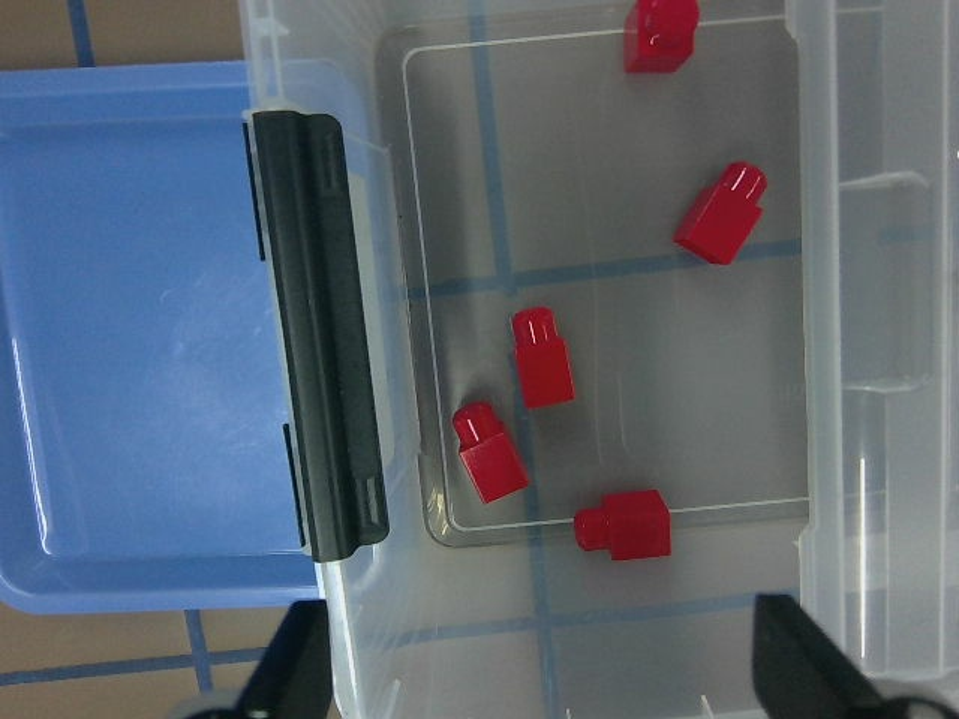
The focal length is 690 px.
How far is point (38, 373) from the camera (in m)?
0.444
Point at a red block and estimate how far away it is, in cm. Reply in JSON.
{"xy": [714, 231], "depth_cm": 39.7}
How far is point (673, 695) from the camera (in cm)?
48.3
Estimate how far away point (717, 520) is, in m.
0.461
